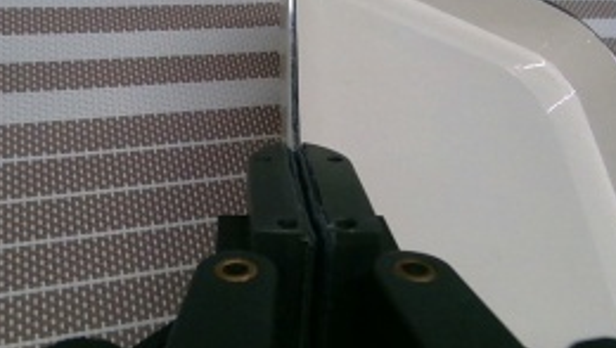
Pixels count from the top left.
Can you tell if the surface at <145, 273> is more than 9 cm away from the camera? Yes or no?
yes

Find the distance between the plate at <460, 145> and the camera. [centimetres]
19.0 cm

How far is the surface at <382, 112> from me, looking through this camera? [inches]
7.2 in

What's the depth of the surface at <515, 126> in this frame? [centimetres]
20.4 cm

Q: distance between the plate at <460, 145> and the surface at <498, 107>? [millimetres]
29 mm

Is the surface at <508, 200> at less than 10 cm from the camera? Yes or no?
no

